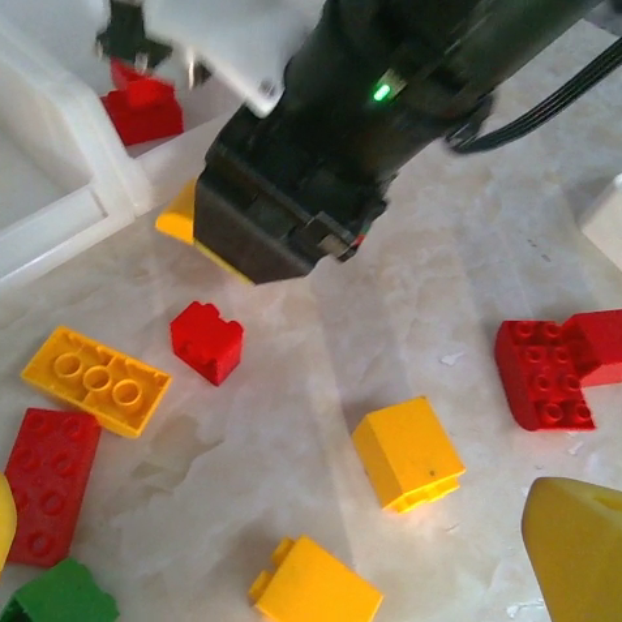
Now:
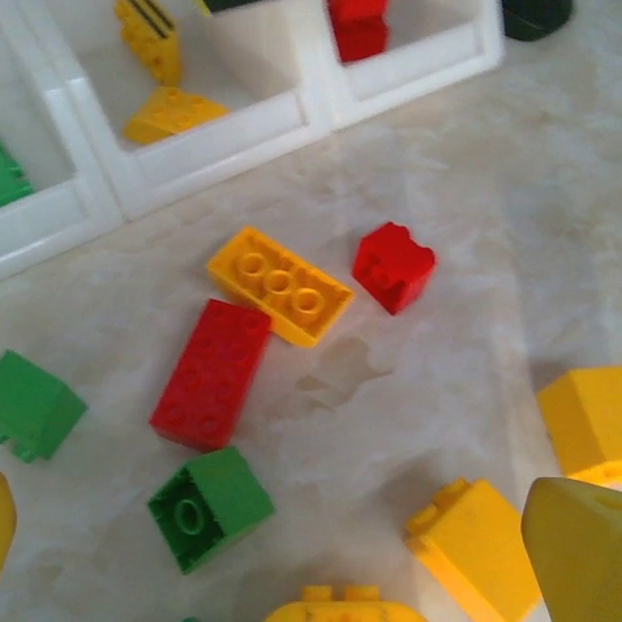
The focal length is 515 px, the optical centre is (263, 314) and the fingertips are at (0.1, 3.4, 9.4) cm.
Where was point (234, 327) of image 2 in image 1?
[55, 435]
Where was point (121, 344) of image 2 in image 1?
out of view
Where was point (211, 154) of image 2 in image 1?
[13, 260]
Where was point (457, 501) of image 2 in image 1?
[283, 562]
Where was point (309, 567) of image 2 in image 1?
out of view
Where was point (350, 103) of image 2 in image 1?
[148, 190]
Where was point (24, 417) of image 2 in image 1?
out of view
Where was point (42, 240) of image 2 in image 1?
out of view
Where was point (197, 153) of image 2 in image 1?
out of view
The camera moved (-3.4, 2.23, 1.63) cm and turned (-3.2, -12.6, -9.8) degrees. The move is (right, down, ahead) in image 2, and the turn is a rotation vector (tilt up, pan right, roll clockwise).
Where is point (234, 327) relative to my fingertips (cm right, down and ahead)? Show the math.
Match in image 1: (55, 435)
Lens distortion: small
Without the rotation = (55, 435) rotated by (3.2, 12.6, 9.8) degrees = (165, 373)
Disparity in x = 165 - 234 = -69 px
Pixels from centre = 165 - 263 = -98 px
Depth = (focal length * move right - pixels from centre * move ahead) / disparity = (515 * (-3.4) - (-98) * 1.63) / (-69) = (-1751 - (-159.74)) / (-69) = -1591.26 / (-69) = 23.1 cm
Right of the camera = (x - centre x) * depth / focal length = (234 - 263) * 23.1 / 515 = -1.3 cm
Down from the camera = (y - centre y) * depth / focal length = (327 - 314) * 23.1 / 515 = 0.6 cm
Offset = (right, down, depth) - fingertips = (-1.3, 0.6, 23.1) - (0.1, 3.4, 9.4) = (-1.4, -2.8, 13.7) cm
If I closed now, would that point be between the fingertips? no
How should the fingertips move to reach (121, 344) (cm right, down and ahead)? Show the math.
Match in image 1: out of view, so can't triangulate
Depth by eye ≈ 24.8 cm
Right of the camera = (x - centre x) * depth / focal length = (121 - 263) * 24.8 / 515 = -6.8 cm
Down from the camera = (y - centre y) * depth / focal length = (344 - 314) * 24.8 / 515 = 1.4 cm
Offset = (right, down, depth) - fingertips = (-6.8, 1.4, 24.8) - (0.1, 3.4, 9.4) = (-6.9, -2.0, 15.4) cm
If I closed now, would that point be between the fingertips? no
